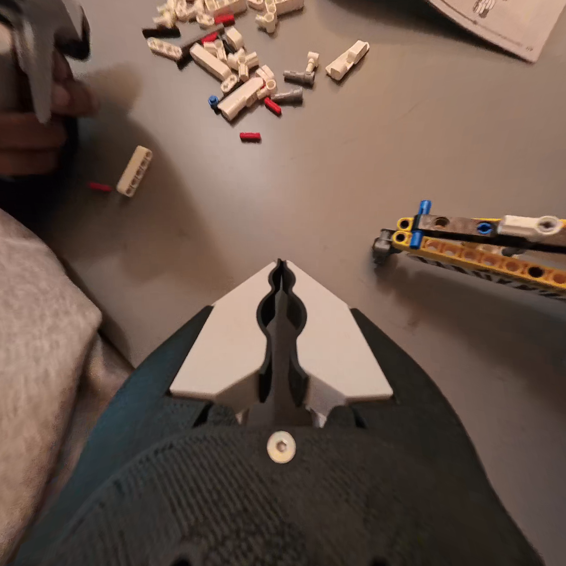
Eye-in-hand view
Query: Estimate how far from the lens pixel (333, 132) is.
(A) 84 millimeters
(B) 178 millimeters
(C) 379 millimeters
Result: B
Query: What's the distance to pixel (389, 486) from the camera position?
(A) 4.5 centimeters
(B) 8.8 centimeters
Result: A
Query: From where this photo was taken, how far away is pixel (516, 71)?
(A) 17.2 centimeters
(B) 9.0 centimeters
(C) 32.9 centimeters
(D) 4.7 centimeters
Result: A
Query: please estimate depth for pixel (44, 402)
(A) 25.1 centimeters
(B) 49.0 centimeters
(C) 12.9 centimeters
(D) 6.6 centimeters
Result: C
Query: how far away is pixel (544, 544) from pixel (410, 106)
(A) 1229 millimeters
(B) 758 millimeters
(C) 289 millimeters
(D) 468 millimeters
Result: C
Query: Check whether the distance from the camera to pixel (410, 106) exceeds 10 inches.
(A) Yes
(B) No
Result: B
